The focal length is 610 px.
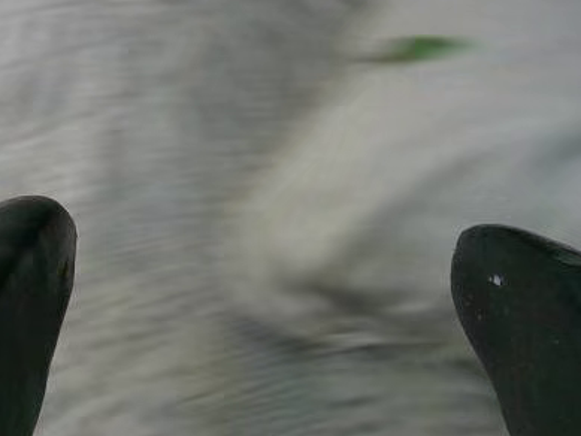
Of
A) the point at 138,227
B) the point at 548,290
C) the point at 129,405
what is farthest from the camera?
the point at 138,227

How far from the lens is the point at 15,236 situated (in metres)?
0.079

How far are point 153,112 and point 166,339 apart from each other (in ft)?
0.809

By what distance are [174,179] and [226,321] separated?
0.138 meters

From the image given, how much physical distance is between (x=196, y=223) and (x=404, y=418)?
175 millimetres

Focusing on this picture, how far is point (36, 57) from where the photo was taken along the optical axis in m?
0.555

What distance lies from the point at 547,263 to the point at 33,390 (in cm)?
7.2

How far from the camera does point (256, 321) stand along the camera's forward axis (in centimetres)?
33.7

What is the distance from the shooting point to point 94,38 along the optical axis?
1.990 ft

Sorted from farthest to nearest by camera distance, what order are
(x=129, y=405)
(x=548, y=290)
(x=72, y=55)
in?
(x=72, y=55), (x=129, y=405), (x=548, y=290)

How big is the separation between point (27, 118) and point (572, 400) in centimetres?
47.2

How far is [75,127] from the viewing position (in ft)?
1.535

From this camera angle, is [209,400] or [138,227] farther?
[138,227]

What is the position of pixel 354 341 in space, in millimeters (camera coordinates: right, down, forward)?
(34, 66, 337)

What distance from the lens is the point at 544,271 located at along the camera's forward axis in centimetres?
8.2

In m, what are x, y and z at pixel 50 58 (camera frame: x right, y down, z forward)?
(-0.228, -0.152, 0.556)

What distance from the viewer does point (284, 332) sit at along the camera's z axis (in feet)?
1.099

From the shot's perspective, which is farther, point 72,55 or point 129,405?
point 72,55

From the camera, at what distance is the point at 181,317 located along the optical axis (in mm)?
332

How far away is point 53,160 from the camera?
1.407ft

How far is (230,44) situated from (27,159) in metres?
0.289

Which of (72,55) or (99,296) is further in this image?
(72,55)

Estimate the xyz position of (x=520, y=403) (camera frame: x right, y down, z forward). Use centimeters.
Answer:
(3.2, 2.6, 8.8)
